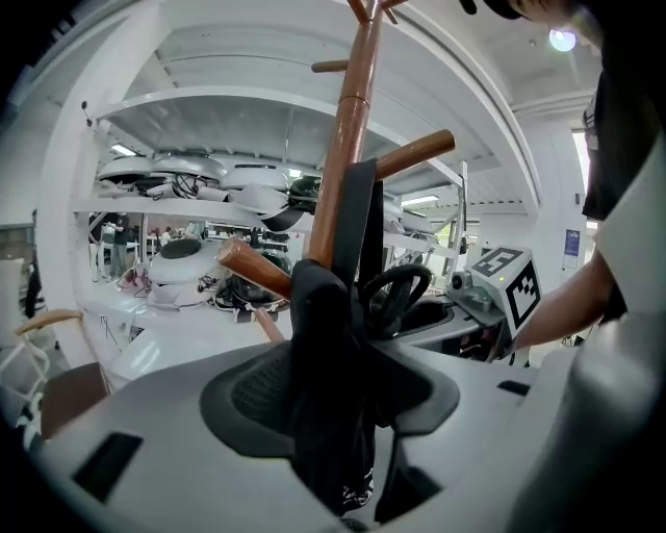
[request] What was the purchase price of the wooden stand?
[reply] The price of the wooden stand cannot be determined from the photograph.
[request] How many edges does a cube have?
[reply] Twelve edges
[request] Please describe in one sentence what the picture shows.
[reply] A fisheye view shows a brown wooden stand with pegs and dark items hanging from it, with white shelving full of equipment behind it and a partly visible person on the right.
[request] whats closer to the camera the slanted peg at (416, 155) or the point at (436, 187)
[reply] the slanted peg at (416, 155)
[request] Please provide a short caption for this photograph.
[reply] Wooden coat stand in a cluttered workspace
